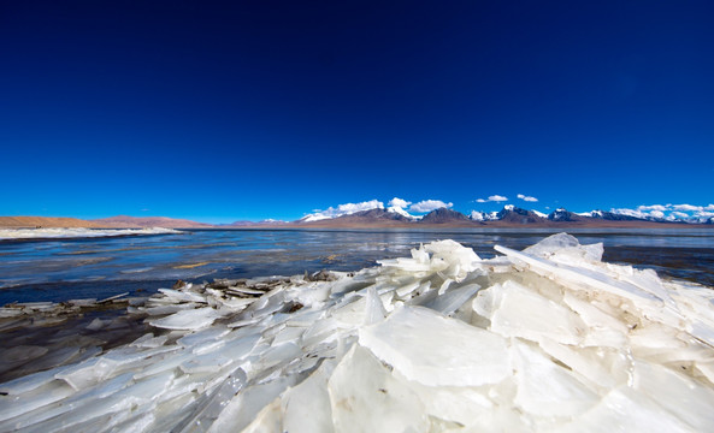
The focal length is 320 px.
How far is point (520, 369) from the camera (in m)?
0.627
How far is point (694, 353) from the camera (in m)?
0.738
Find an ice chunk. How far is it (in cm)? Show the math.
Pixel: (584, 278)
Opposite edges: (494, 247), (662, 304)
Size in pixels = sqrt((662 - 494)^2 + (304 - 247)^2) = 177 px
True size ≈ 52.0 cm
Distance from the camera = focal length * true size / size in pixels = 320 * 52.0 / 177 = 94.0 cm
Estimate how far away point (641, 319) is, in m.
0.807
